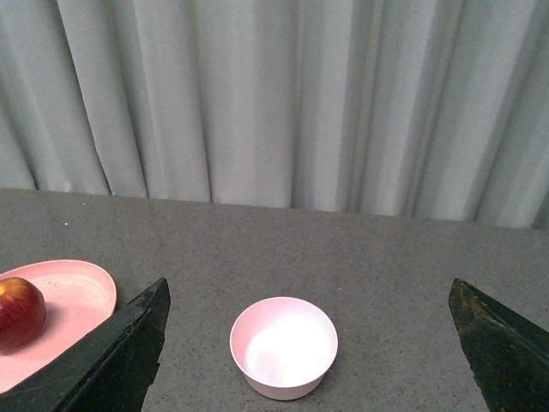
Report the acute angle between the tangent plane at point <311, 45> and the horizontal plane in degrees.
87
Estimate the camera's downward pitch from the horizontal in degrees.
30
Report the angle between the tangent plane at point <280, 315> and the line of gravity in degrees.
25
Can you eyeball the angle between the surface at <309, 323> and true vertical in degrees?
27
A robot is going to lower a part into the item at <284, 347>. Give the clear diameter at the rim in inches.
5
